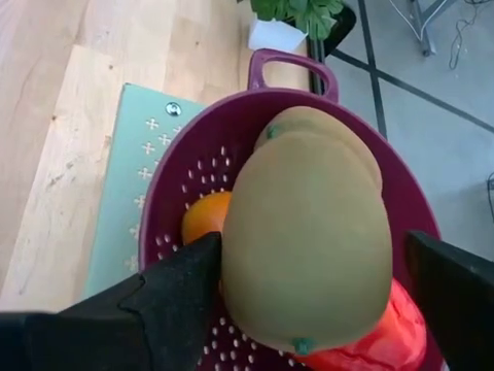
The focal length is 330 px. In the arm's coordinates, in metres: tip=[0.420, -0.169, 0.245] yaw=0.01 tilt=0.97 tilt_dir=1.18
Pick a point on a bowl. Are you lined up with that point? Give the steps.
Bowl: pixel (177, 202)
Where the gripper would land if it went straight down: (312, 245)
Offset right in the image ≈ -0.038 m
Offset up in the image ≈ 0.020 m
Image right, in the arm's axes = (cos(yaw), sin(yaw)) = (cos(0.01), sin(0.01)) = (1.000, 0.010)
Image up, in the arm's axes = (-sin(yaw), cos(yaw)) = (-0.010, 1.000)
Move = offset right · image right + offset up · image up = -0.038 · (1.000, 0.010) + 0.020 · (-0.010, 1.000) = (-0.038, 0.020) m
Target = tip + move = (0.420, -0.169) + (-0.038, 0.020) = (0.382, -0.149) m
Length of the move = √((-0.038)² + 0.020²) = 0.043 m
Lined up (within 0.02 m)? 0.043 ≥ 0.02, so no
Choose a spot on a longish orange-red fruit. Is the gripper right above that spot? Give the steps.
Longish orange-red fruit: pixel (393, 332)
Where the gripper would land if it went straight down: (312, 245)
Offset right in the image ≈ 0.046 m
Offset up in the image ≈ -0.023 m
Image right, in the arm's axes = (cos(yaw), sin(yaw)) = (cos(0.01), sin(0.01)) = (1.000, 0.010)
Image up, in the arm's axes = (-sin(yaw), cos(yaw)) = (-0.010, 1.000)
Move = offset right · image right + offset up · image up = 0.046 · (1.000, 0.010) + (-0.023) · (-0.010, 1.000) = (0.046, -0.023) m
Target = tip + move = (0.420, -0.169) + (0.046, -0.023) = (0.466, -0.192) m
Length of the move = √(0.046² + (-0.023)²) = 0.051 m
Lined up (within 0.02 m)? 0.051 ≥ 0.02, so no
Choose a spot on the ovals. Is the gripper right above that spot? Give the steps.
Ovals: pixel (309, 243)
Where the gripper would land if it went straight down: (312, 245)
Offset right in the image ≈ -0.013 m
Offset up in the image ≈ -0.007 m
Image right, in the arm's axes = (cos(yaw), sin(yaw)) = (cos(0.01), sin(0.01)) = (1.000, 0.010)
Image up, in the arm's axes = (-sin(yaw), cos(yaw)) = (-0.010, 1.000)
Move = offset right · image right + offset up · image up = -0.013 · (1.000, 0.010) + (-0.007) · (-0.010, 1.000) = (-0.013, -0.007) m
Target = tip + move = (0.420, -0.169) + (-0.013, -0.007) = (0.407, -0.176) m
Length of the move = √((-0.013)² + (-0.007)²) = 0.015 m
Lined up (within 0.02 m)? 0.015 < 0.02, so yes
